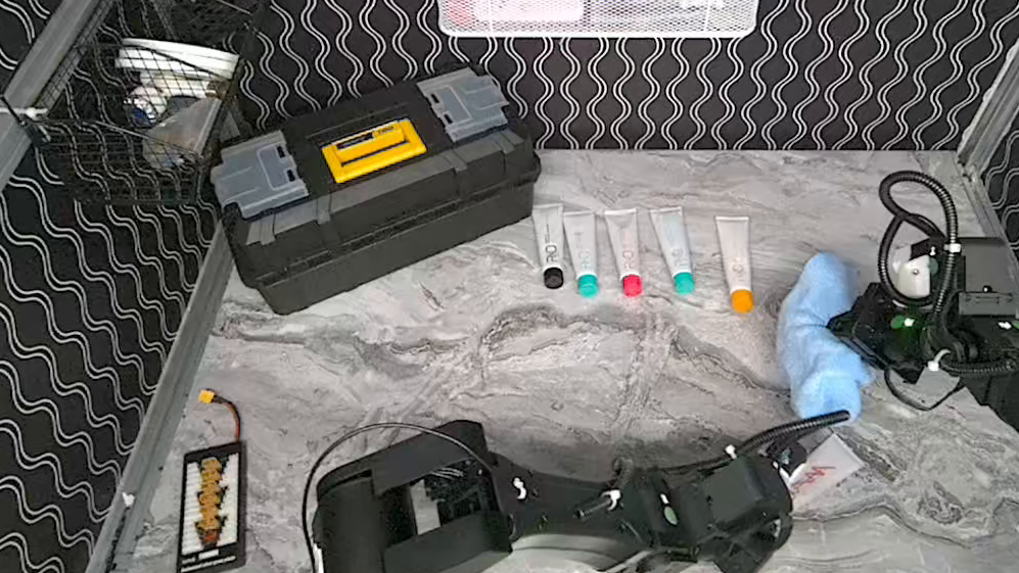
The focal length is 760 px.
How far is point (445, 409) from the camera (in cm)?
95.6
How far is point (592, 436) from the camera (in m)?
0.930
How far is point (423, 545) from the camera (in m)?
0.467
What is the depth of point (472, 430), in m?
0.519
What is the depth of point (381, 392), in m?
0.966
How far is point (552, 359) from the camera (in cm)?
99.6
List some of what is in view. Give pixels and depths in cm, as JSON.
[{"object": "white tube black cap", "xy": [550, 217], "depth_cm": 113.4}, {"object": "white tube green cap", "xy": [581, 228], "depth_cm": 112.0}, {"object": "black toolbox yellow latch", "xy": [392, 182], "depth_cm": 97.1}]
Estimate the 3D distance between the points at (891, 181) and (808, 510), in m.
0.408
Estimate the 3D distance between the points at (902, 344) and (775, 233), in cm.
40.4
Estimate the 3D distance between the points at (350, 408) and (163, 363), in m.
0.294
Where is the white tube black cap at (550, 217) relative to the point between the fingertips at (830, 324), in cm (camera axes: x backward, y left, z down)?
-25.3, 33.0, -13.0
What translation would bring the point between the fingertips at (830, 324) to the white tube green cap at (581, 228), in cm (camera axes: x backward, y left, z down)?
-23.9, 28.5, -11.3
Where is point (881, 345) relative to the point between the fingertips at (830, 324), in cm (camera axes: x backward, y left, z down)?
11.0, -1.4, 0.9
